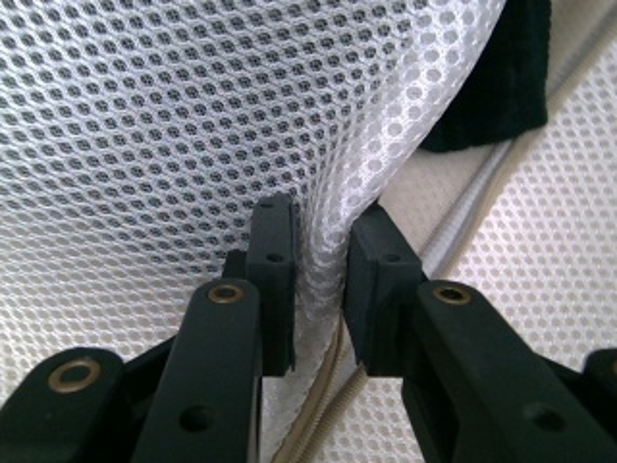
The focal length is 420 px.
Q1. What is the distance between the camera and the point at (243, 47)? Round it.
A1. 10 centimeters.

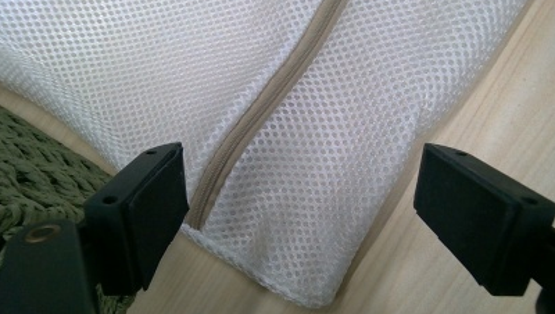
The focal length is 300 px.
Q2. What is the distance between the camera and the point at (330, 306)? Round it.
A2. 14 centimeters.

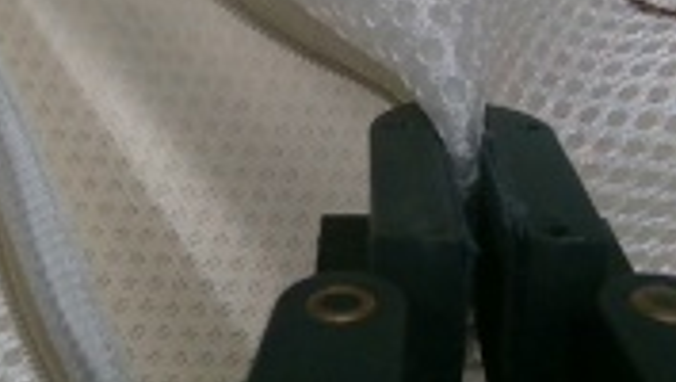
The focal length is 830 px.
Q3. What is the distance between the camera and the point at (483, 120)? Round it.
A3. 10 centimeters.

